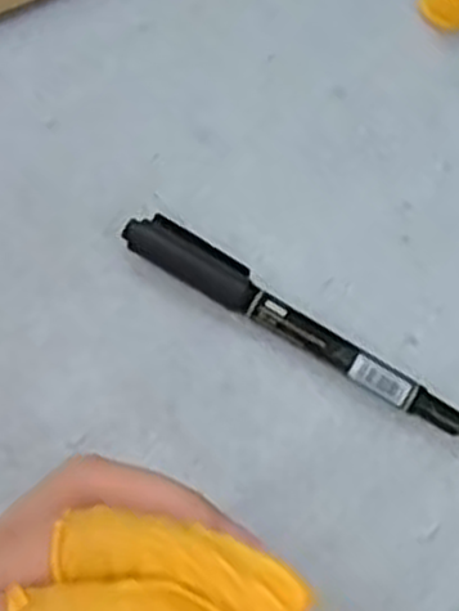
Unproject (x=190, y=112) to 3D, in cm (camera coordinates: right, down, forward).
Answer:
(-1.4, -6.9, 36.0)

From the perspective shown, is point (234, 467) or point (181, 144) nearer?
point (234, 467)

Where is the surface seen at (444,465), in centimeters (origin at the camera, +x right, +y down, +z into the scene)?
(6.7, 4.9, 32.7)

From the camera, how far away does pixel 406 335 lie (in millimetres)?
340

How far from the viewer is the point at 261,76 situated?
36.5 centimetres

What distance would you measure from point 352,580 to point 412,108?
16.6 cm

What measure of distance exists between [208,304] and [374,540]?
89 mm

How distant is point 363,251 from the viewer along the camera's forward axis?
13.66 inches

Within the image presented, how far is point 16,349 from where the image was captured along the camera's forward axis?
1.073ft

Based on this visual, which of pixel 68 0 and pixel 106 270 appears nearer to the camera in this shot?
pixel 106 270

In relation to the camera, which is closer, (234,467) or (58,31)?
(234,467)

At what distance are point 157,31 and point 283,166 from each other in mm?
72

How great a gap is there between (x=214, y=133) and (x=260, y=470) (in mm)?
118

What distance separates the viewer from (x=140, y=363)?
1.070ft

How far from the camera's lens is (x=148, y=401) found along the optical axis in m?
0.322

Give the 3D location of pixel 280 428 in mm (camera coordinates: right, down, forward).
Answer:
(16, 38, 324)

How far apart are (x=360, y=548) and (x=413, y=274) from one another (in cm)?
9.2

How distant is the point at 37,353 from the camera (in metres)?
0.327

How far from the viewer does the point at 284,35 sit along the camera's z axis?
0.370 meters

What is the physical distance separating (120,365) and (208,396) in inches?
1.17

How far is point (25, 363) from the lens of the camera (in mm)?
326
